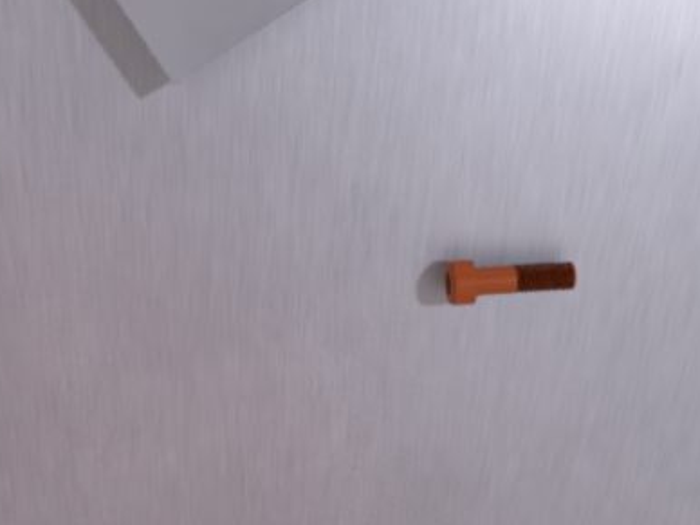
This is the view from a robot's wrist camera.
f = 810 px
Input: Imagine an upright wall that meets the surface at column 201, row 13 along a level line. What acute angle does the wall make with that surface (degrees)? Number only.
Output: 90
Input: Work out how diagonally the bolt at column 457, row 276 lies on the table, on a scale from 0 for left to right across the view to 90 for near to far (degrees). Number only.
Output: 2
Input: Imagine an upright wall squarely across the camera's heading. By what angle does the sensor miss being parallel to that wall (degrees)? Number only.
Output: 69
